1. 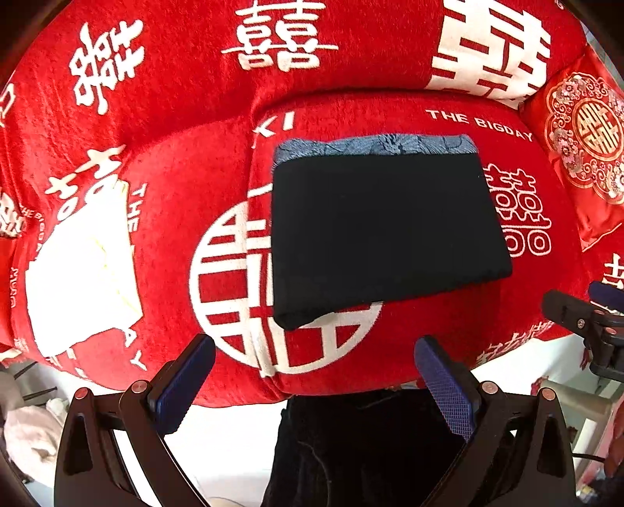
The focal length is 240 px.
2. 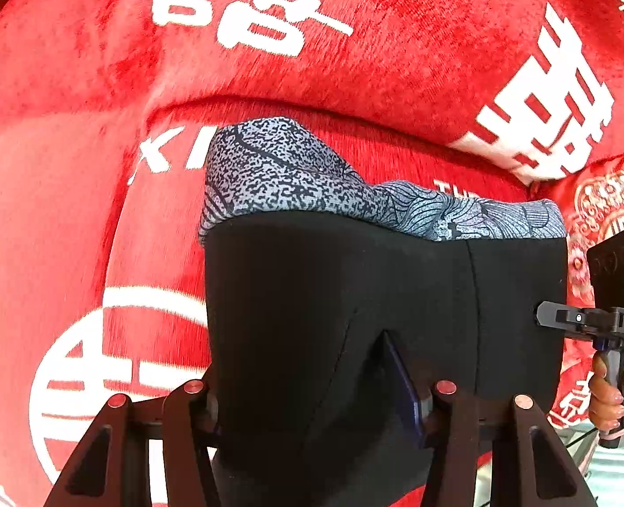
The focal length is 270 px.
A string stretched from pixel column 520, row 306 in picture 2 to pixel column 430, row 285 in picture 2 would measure ten centimetres.
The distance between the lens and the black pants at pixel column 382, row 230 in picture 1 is twenty-four centimetres.
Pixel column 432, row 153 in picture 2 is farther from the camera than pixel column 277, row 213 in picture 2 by twenty-two centimetres.
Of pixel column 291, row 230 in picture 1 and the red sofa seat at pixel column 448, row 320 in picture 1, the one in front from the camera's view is pixel column 291, row 230 in picture 1.
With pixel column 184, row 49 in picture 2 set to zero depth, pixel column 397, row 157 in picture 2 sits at thirteen centimetres.
